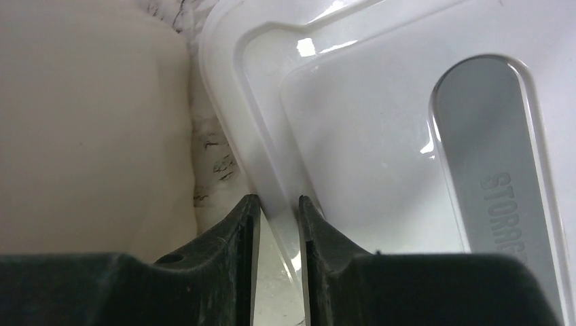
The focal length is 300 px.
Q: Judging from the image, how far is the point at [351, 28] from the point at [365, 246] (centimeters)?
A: A straight line from the point at [351, 28] to the point at [365, 246] would be 10.8 cm long.
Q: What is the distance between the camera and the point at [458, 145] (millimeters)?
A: The depth of the point at [458, 145] is 135 mm.
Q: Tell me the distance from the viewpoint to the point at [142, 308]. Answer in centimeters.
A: From the lens, the point at [142, 308] is about 4.1 cm away.
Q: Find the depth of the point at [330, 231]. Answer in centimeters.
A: In this image, the depth of the point at [330, 231] is roughly 9.6 cm.
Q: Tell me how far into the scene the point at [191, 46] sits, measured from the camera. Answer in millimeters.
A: In camera coordinates, the point at [191, 46] has a depth of 144 mm.
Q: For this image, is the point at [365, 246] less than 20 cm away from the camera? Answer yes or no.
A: Yes.
